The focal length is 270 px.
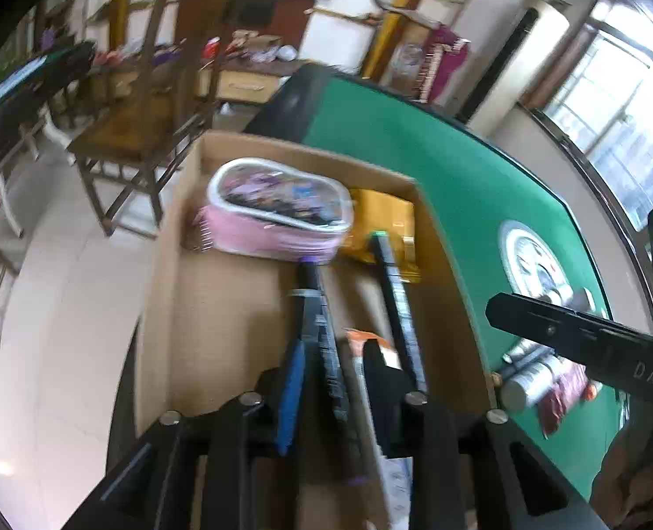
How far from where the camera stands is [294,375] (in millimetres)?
90

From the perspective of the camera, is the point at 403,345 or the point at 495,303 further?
the point at 403,345

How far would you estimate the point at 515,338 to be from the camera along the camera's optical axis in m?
0.234

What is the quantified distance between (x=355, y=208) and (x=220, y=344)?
0.143 meters

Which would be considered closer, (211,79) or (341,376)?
(341,376)

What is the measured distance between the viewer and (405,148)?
0.363 meters

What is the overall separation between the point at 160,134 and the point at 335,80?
53.9 centimetres

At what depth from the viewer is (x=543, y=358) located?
19.5 centimetres

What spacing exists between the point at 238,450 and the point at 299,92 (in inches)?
18.06

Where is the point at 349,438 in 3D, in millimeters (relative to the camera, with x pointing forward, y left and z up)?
(120, -11, -90)

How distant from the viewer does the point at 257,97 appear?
59.39 inches

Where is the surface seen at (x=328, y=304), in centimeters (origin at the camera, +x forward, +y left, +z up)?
(17.6, -0.1, -2.6)

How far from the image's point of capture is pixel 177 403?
4.61 inches

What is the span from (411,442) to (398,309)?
0.113 m

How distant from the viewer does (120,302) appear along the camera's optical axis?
0.791 m

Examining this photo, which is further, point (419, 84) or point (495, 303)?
point (419, 84)

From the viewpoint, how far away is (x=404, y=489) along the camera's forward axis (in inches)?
4.27

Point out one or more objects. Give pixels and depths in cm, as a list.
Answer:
- cardboard box (172, 315): 14.1 cm
